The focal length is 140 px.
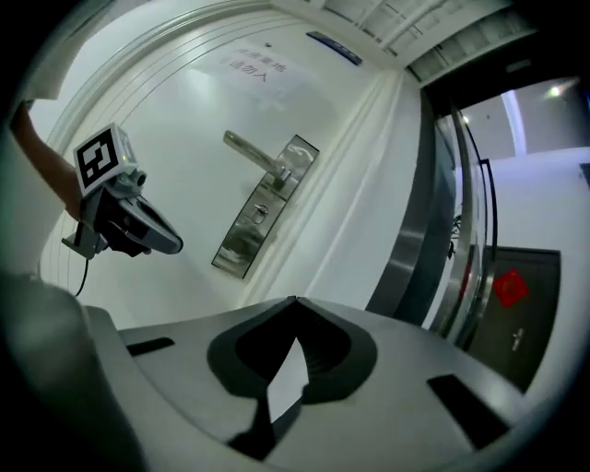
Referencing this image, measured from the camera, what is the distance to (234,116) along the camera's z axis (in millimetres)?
242

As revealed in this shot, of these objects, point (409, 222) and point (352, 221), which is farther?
point (409, 222)

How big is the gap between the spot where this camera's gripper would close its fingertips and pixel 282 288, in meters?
0.143

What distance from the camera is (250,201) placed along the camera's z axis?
0.825 feet

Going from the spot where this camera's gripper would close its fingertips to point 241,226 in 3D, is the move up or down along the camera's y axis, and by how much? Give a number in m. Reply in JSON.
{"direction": "up", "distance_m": 0.064}

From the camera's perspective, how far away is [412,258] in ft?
0.931

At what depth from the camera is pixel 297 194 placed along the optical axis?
0.912 feet

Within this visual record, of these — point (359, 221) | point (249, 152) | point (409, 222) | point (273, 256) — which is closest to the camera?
point (249, 152)

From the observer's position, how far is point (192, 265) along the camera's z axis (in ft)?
0.748

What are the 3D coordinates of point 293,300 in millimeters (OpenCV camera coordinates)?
(-3, 53, 100)

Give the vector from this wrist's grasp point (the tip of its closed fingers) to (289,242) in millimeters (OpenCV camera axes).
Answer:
(-7, -33, 143)

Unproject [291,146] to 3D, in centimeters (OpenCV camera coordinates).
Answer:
(-1.2, -18.9, 27.8)

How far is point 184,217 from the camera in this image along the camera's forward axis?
0.736ft

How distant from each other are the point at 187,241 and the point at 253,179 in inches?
6.99

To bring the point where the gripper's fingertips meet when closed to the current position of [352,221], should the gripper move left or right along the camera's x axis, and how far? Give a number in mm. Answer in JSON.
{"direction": "right", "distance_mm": 118}

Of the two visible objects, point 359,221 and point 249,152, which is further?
point 359,221

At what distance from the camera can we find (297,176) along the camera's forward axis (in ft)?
0.912

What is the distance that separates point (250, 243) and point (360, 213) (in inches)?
9.35

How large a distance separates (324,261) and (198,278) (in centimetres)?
24.7

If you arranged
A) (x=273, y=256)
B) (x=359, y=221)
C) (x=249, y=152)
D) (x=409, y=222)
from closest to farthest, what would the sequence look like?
1. (x=249, y=152)
2. (x=273, y=256)
3. (x=359, y=221)
4. (x=409, y=222)

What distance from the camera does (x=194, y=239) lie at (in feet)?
0.758

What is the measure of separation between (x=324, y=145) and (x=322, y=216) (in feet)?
0.618

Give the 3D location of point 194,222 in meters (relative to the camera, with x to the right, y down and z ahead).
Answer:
(-0.194, -0.018, 0.231)

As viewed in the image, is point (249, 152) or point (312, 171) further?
point (312, 171)

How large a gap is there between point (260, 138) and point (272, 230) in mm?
202

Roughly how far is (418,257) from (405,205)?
17.5 centimetres

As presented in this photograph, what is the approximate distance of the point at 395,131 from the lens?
352mm
